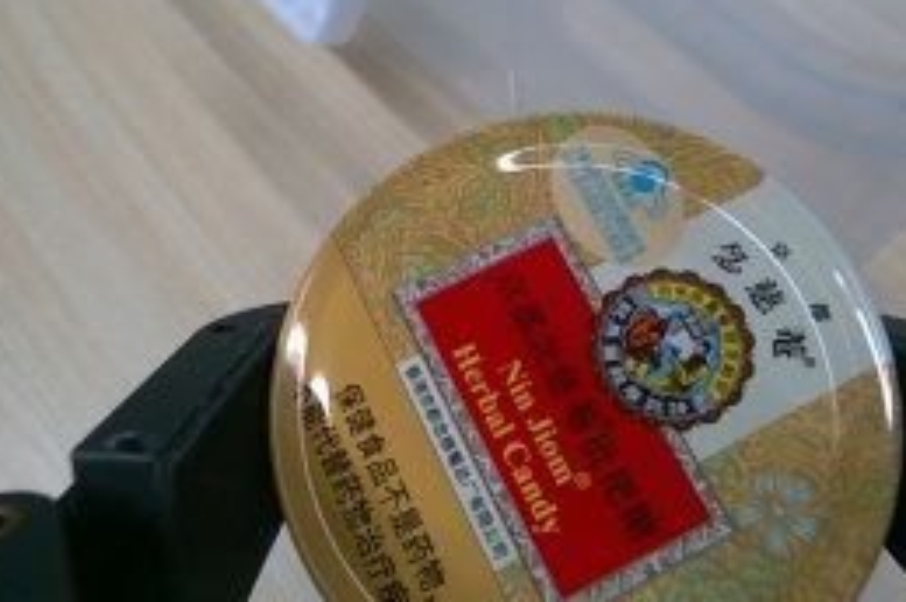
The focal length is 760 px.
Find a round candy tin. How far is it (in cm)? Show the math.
Pixel: (589, 407)
Edge pixels: (274, 411), (897, 411)
Apparent span = 897 - 274 = 623 px
Actual span ≈ 6.0 cm
Depth = focal length * actual span / apparent span = 760 * 6.0 / 623 = 7.3 cm
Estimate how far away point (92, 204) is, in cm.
23.0
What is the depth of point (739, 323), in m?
0.074
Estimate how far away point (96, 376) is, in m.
0.208
